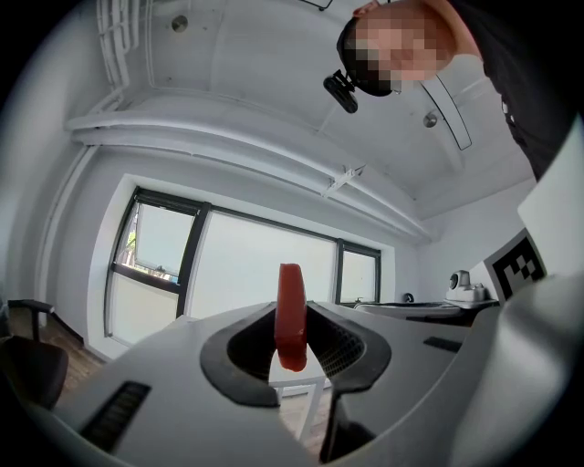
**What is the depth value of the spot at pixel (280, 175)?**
around 1.078 m

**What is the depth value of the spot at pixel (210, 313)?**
around 1.089 m

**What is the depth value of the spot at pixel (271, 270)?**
around 1.416 m

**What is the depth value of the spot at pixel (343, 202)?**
around 1.308 m

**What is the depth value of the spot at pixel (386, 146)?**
around 1.583 m

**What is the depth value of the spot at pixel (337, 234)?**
around 1.652 m

